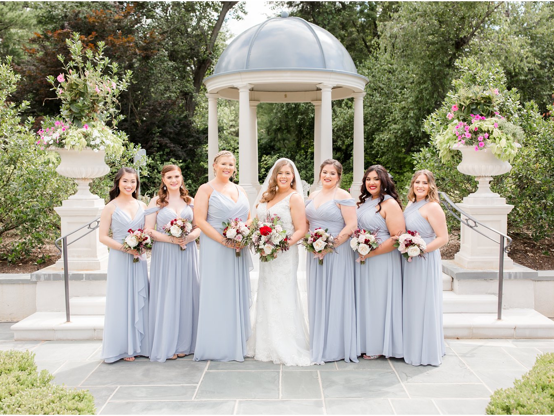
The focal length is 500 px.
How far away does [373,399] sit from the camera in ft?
14.6

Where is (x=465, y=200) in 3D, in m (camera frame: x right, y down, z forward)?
(2.77, -0.11, 7.32)

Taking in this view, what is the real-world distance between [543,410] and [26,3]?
26.8 meters

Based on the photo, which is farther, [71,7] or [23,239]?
[71,7]

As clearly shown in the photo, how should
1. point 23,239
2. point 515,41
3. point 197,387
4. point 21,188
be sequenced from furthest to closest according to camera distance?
point 515,41 > point 23,239 > point 21,188 > point 197,387

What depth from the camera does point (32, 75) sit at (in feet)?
57.0

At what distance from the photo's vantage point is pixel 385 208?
525 cm

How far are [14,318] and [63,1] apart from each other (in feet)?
53.3

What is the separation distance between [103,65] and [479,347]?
720 cm

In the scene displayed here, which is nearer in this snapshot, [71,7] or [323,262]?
[323,262]

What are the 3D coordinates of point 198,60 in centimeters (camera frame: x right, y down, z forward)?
(-362, -680, 2309)

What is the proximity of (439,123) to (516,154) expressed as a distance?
5.54 ft

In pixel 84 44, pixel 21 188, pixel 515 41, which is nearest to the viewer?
pixel 21 188

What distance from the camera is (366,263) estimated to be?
17.4 ft

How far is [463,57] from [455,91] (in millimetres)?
4981

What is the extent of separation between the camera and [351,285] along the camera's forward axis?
529cm

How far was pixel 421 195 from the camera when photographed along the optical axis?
5.26m

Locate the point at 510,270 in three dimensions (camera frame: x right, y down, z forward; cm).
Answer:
(319, 86, 681)

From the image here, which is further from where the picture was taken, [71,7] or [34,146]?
[71,7]

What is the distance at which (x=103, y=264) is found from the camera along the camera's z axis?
7.08 m

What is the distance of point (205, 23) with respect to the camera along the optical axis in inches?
947

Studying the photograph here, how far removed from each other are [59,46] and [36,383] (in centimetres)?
1595

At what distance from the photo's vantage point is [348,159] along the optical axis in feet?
70.1
